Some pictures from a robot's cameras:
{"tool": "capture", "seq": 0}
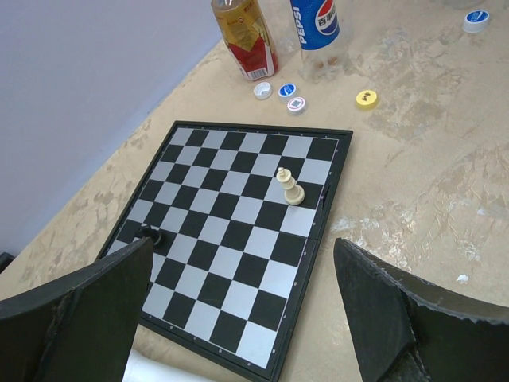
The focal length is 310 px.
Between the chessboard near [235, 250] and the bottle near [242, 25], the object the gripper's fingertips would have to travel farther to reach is the bottle.
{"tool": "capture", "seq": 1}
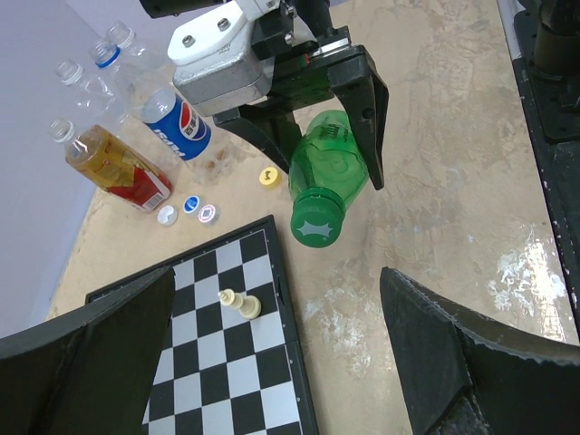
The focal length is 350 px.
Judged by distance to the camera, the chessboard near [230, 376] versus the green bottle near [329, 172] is farther.
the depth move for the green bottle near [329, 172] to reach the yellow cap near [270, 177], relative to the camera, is farther
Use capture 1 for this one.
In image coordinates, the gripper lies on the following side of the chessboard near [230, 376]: right.
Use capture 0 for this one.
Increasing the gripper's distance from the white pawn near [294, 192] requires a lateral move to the left.
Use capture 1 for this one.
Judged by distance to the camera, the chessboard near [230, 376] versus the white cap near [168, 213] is closer.
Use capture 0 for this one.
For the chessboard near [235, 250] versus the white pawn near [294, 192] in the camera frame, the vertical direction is down.
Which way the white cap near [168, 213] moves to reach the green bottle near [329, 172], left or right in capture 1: right.
